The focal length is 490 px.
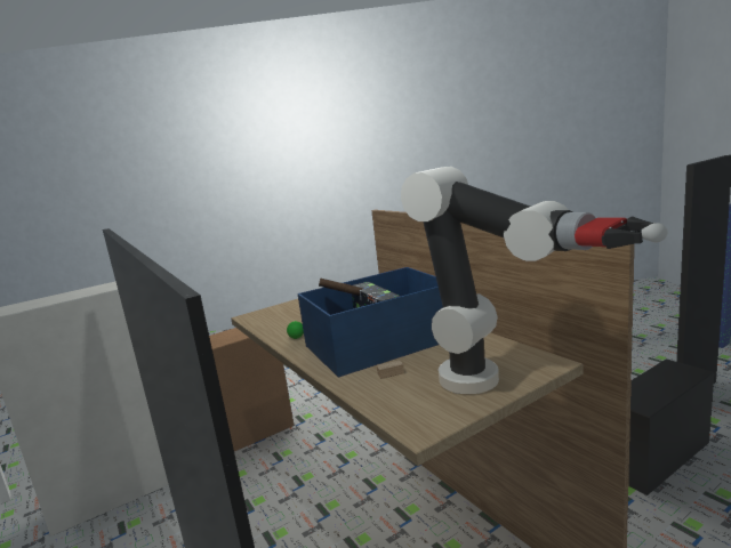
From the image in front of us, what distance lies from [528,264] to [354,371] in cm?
62.4

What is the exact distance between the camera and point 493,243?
157.0 centimetres

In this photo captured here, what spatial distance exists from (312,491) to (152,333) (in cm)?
144.1

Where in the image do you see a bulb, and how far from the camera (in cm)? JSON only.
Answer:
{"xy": [653, 232], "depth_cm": 80.9}

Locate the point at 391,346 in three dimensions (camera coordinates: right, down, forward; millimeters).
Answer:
(69, 196, 1315)

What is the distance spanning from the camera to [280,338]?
5.179 ft

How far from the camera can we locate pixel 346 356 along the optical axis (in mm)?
1261

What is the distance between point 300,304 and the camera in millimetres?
1436

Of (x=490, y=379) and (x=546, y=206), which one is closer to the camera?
(x=546, y=206)

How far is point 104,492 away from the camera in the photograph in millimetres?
2208

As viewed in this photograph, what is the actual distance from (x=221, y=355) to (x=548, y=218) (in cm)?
191.5

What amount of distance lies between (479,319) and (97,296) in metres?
1.708

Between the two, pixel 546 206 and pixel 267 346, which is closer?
pixel 546 206

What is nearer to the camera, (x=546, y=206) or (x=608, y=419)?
(x=546, y=206)

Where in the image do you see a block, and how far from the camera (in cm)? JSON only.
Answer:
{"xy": [390, 369], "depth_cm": 122.6}

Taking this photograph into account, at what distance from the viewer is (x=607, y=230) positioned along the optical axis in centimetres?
85.3

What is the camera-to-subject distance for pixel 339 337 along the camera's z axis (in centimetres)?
124.2

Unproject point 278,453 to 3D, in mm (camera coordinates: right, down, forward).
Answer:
(-450, 927, 2510)

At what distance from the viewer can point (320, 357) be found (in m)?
1.373
